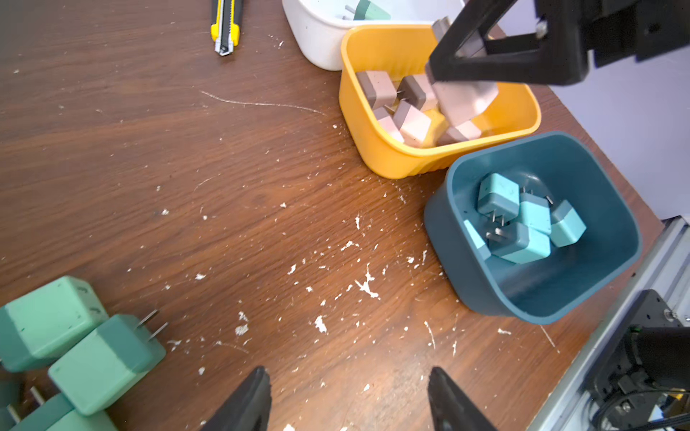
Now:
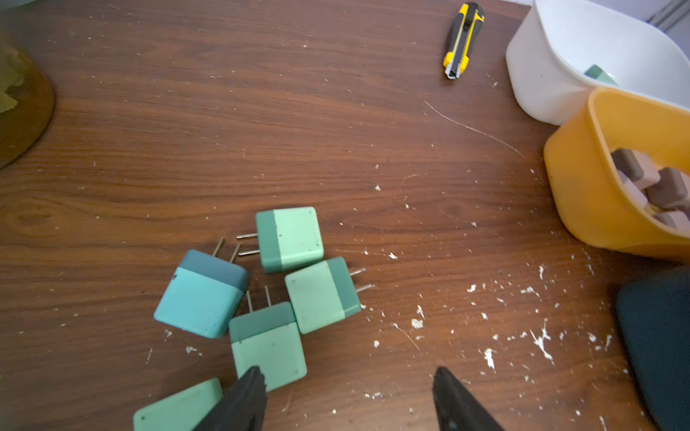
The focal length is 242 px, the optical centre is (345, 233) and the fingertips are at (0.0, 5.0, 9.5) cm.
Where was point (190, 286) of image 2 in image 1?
out of view
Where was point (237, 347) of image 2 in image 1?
out of view
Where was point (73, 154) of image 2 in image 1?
out of view
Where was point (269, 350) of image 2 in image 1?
out of view
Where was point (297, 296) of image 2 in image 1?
[66, 383]
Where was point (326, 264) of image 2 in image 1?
[95, 333]
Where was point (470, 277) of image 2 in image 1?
[289, 259]
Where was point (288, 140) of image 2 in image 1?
[28, 203]
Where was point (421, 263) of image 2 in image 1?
[234, 269]
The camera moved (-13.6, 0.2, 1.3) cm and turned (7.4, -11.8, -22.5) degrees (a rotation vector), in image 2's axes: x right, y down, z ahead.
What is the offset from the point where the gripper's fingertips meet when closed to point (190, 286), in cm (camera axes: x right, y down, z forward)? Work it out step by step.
In image 1: out of view, so can't triangulate
Depth by eye ≈ 15.8 cm
Right of the camera ≈ -10.1 cm
Down from the camera ≈ 3.2 cm
From the fingertips = (right, down, depth) - fingertips = (-10.1, 3.2, 15.8) - (0.0, 5.0, 9.5) = (-10.1, -1.8, 6.3) cm
Between the fingers? no
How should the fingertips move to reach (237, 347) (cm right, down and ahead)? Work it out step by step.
In image 1: out of view, so can't triangulate
Depth by eye ≈ 15.0 cm
Right of the camera ≈ -6.7 cm
Down from the camera ≈ 6.6 cm
From the fingertips = (right, down, depth) - fingertips = (-6.7, 6.6, 15.0) - (0.0, 5.0, 9.5) = (-6.7, 1.6, 5.5) cm
Between the fingers? no
